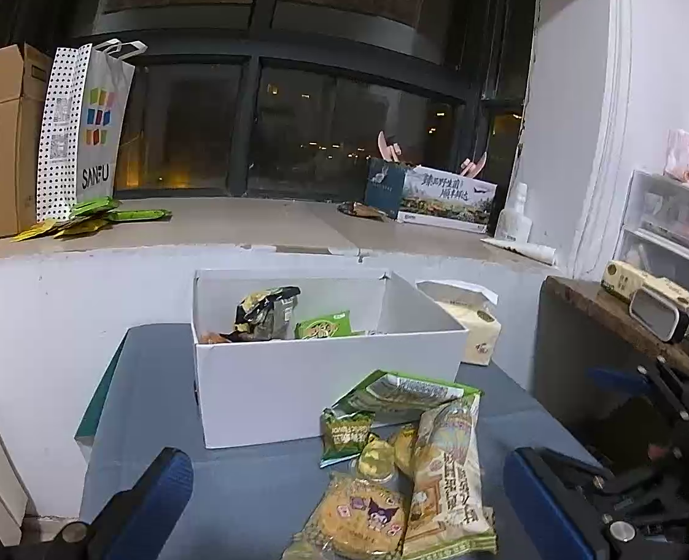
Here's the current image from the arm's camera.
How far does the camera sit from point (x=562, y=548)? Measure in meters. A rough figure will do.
~0.06 m.
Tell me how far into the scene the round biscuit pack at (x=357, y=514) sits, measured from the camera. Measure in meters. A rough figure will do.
~0.26 m.
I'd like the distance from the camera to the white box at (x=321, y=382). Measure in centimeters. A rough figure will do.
~34 cm.
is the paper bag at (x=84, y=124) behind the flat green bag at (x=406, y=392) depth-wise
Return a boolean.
True
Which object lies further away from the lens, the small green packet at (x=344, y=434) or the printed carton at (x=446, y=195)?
The printed carton.
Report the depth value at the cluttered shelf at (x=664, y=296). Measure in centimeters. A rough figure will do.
~55 cm.
